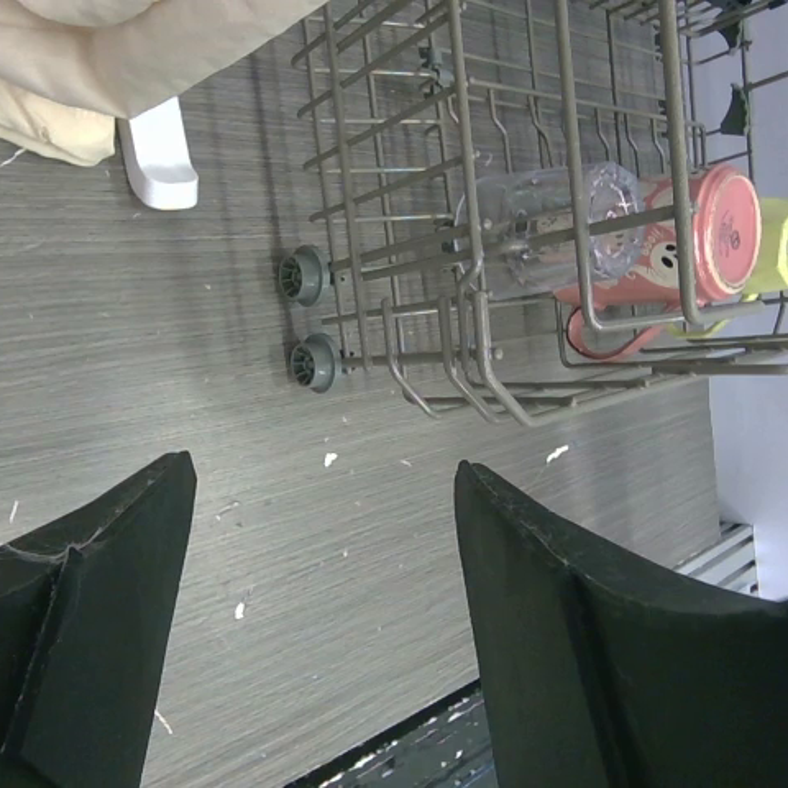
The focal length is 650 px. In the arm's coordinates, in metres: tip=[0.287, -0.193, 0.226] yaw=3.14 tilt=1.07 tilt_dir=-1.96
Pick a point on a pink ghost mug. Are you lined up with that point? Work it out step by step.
Pink ghost mug: pixel (728, 220)
Where the gripper would land if lowered vertically: (85, 452)
Offset right in the picture ≈ 0.347 m
Offset up in the picture ≈ 0.148 m
Picture right, in the arm's axes = (cos(yaw), sin(yaw)) = (cos(3.14), sin(3.14)) = (-1.000, 0.002)
Picture up, in the arm's axes = (-sin(yaw), cos(yaw)) = (-0.002, -1.000)
Move = offset right × picture right + offset up × picture up = 0.347 × (-1.000, 0.002) + 0.148 × (-0.002, -1.000) = (-0.347, -0.147) m
Goal = tip + move = (0.287, -0.193) + (-0.347, -0.147) = (-0.060, -0.340) m
Length of the move = √((-0.347)² + (-0.147)²) = 0.377 m
Lined up (within 0.02 m)? 0.377 ≥ 0.02, so no
